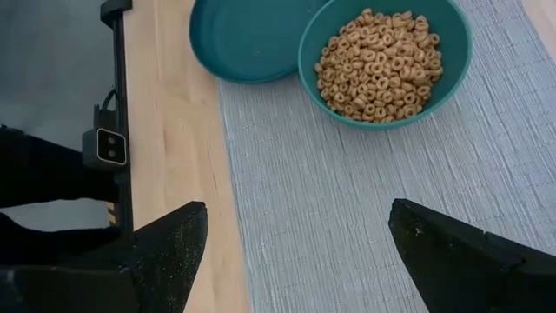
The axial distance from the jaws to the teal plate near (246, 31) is 32.5 centimeters.
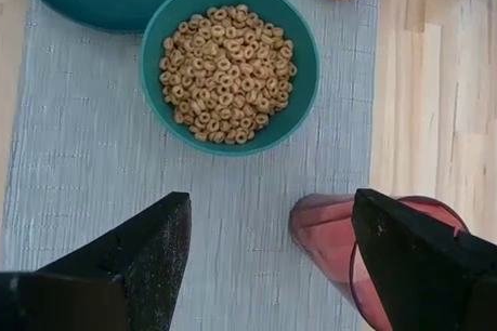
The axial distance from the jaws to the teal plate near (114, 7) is 26.1 centimeters.
